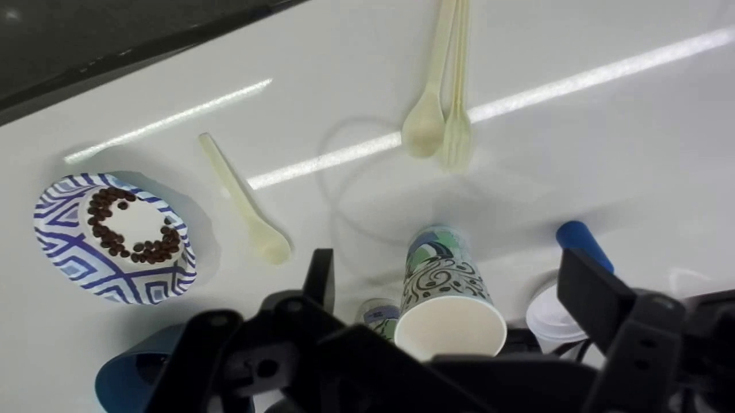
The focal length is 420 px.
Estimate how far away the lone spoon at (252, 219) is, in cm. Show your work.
True size ≈ 12.3 cm
Edges: (209, 161), (283, 261)
Size in pixels = sqrt((283 - 209)^2 + (261 - 161)^2) = 124 px
Depth = focal length * true size / size in pixels = 420 * 12.3 / 124 = 41.7 cm
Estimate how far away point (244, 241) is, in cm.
43.6
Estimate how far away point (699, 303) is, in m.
0.452
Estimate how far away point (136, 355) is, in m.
0.483
